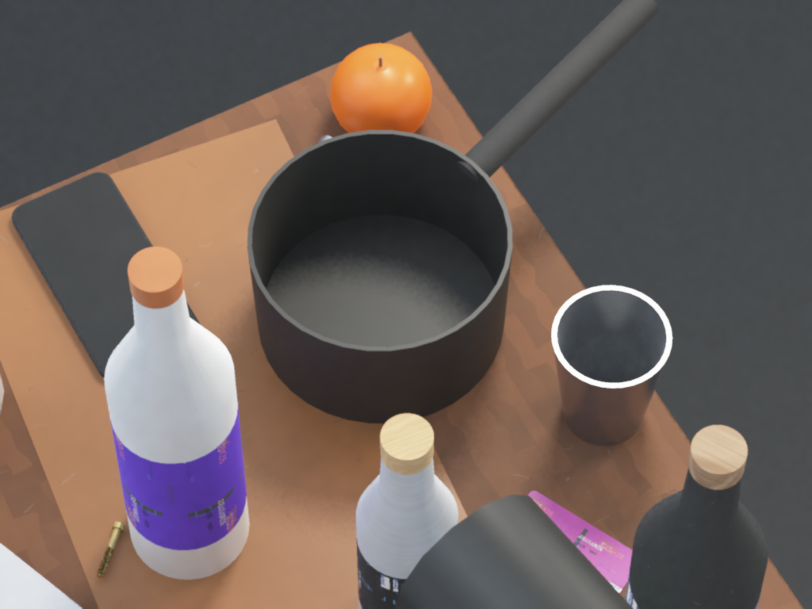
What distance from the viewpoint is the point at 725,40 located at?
3.199m

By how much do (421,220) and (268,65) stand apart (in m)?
1.242

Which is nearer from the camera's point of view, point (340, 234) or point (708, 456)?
point (708, 456)

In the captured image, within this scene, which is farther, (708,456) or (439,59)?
(439,59)

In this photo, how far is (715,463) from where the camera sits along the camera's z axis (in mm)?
1528

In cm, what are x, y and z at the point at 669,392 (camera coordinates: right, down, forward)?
(26.9, 9.0, 295.8)

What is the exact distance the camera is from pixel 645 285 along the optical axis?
3.028 m

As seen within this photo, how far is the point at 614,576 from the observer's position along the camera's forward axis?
1.828 m

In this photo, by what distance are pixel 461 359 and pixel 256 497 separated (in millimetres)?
159

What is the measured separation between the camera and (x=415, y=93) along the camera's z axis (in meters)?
1.966

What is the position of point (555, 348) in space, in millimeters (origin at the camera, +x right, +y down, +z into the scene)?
(93, 28, 1809)

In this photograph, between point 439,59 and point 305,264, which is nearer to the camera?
point 305,264

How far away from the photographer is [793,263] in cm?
304.2

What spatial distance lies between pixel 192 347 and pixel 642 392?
12.56 inches

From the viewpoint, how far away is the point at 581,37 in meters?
3.202

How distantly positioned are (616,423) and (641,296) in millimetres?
83

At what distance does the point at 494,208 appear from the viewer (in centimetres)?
188.4
